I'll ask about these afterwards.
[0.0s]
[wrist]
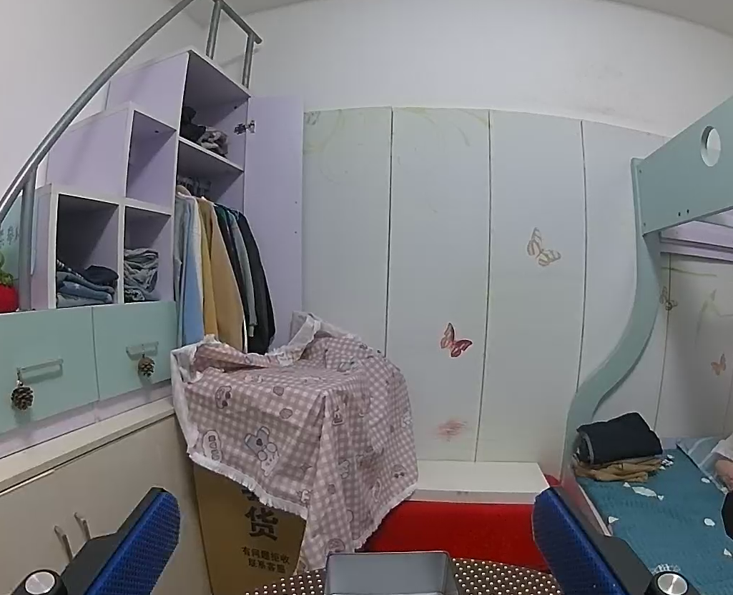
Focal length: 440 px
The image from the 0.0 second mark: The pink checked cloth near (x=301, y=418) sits 1.03 meters from the camera.
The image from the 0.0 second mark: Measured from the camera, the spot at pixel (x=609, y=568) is 0.07 meters away.
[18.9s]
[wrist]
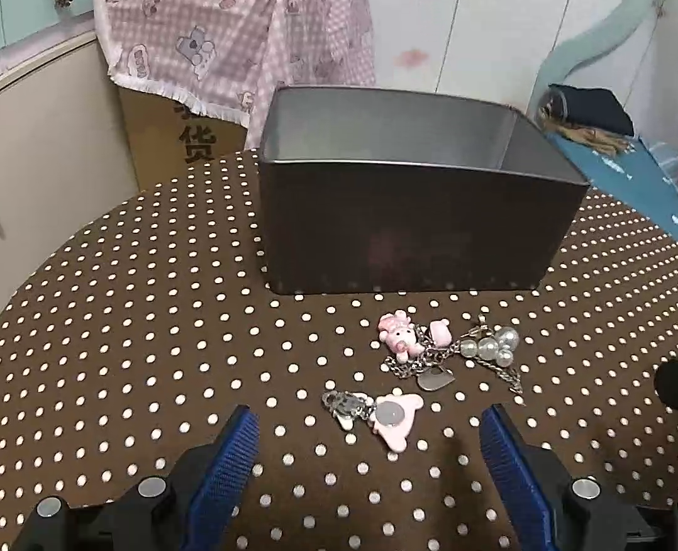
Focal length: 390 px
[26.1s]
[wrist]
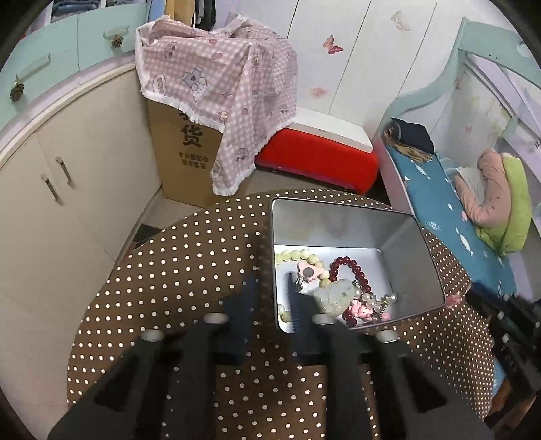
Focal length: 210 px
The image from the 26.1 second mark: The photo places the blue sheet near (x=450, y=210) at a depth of 0.85 meters.
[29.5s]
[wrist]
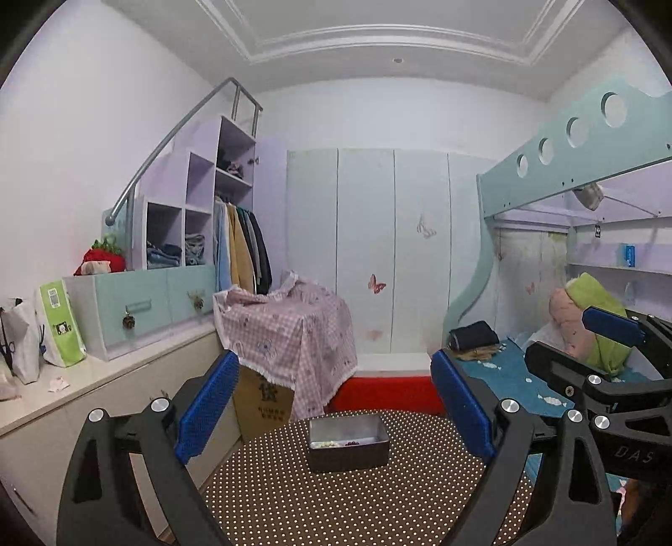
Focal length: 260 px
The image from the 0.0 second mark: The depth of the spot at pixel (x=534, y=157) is 1.68 meters.
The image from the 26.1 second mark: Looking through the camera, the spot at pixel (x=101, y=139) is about 0.49 meters away.
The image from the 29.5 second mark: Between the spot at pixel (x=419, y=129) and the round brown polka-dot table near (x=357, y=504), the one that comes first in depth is the round brown polka-dot table near (x=357, y=504).
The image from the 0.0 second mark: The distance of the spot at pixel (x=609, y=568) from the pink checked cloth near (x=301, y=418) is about 1.02 meters.
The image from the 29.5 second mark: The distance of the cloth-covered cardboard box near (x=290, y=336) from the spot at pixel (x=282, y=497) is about 0.77 meters.
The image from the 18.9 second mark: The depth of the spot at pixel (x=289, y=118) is 0.21 meters.
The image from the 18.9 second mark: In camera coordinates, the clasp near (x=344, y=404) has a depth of 0.14 meters.
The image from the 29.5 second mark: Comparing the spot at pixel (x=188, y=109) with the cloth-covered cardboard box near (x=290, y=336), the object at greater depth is the spot at pixel (x=188, y=109).
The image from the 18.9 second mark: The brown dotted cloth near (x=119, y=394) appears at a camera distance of 0.14 meters.
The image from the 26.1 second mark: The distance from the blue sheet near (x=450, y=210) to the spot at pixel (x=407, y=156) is 0.43 meters.
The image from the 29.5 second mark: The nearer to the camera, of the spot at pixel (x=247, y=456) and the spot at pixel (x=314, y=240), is the spot at pixel (x=247, y=456).
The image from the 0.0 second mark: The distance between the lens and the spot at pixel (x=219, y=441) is 1.10 meters.
